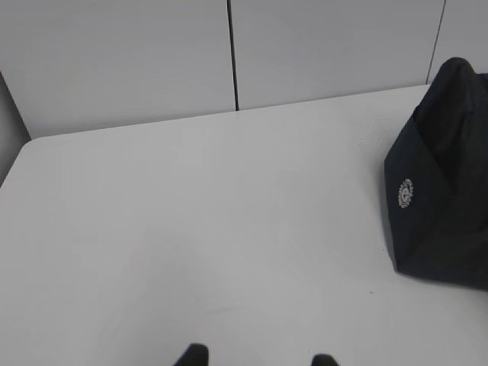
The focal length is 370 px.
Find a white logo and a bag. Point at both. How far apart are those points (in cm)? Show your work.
White logo: at (406, 191), depth ≈ 40.9 cm
Bag: at (436, 162), depth ≈ 36.1 cm
Difference across the image ≈ 3.1 cm
Depth difference = 40.9 - 36.1 = 4.8 cm
Total distance = √(difference across the image² + depth difference²) = √(3.1² + 4.8²) = 5.7 cm
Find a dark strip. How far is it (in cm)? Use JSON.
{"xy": [234, 75], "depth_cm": 62.7}
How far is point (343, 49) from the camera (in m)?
0.630
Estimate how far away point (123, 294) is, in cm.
40.3
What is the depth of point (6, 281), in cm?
42.2
